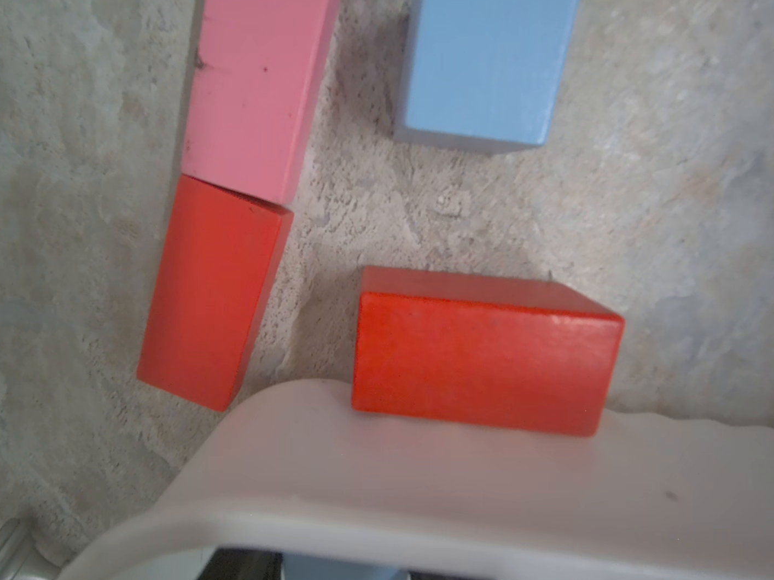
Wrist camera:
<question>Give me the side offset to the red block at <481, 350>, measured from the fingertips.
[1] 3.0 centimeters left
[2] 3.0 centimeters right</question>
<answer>2</answer>
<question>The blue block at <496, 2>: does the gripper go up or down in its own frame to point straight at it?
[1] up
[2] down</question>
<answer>1</answer>
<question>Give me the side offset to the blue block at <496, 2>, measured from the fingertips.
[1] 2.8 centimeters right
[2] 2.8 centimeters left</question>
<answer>1</answer>
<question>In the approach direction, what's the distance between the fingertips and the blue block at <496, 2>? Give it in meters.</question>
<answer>0.021 meters</answer>
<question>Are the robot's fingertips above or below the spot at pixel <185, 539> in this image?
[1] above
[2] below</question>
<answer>1</answer>
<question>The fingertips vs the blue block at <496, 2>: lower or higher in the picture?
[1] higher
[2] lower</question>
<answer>2</answer>
